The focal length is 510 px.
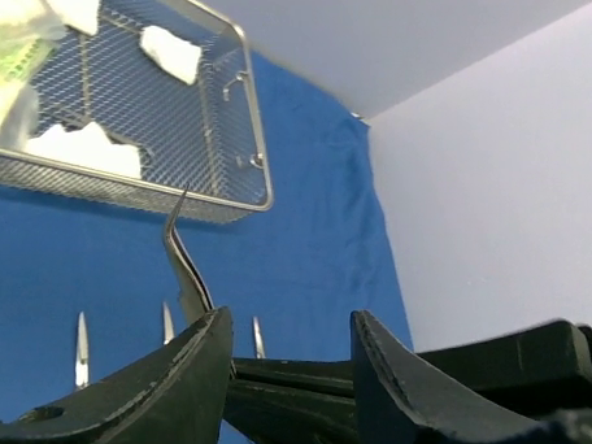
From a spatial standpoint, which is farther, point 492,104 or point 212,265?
point 492,104

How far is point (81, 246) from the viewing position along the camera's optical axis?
46.0cm

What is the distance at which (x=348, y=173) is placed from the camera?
851 millimetres

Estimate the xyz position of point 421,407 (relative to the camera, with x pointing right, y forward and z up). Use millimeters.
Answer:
(19, 76, -28)

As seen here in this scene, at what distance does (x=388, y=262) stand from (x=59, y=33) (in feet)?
1.870

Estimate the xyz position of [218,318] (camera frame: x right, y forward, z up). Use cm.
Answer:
(-2.0, 13.2, -2.5)

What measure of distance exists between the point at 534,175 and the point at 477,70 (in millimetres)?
219

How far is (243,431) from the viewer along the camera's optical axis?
17.8 centimetres

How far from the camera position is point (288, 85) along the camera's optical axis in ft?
2.689

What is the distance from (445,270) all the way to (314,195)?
27.5 cm

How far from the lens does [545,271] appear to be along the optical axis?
762 mm

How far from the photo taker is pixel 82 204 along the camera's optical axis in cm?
47.6

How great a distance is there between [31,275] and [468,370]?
1.224ft

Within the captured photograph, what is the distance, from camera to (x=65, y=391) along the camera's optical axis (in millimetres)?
404

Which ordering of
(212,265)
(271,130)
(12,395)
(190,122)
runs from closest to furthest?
(12,395)
(212,265)
(190,122)
(271,130)

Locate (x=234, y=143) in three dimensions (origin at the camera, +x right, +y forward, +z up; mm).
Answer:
(-74, 624, 94)

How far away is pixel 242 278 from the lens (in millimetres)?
599

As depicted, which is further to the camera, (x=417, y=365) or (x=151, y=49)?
(x=151, y=49)

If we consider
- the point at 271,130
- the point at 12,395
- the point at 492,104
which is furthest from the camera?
the point at 492,104

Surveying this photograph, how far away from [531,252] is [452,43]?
1.166 ft

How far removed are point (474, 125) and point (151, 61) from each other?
547 millimetres

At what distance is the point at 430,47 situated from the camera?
0.834 meters
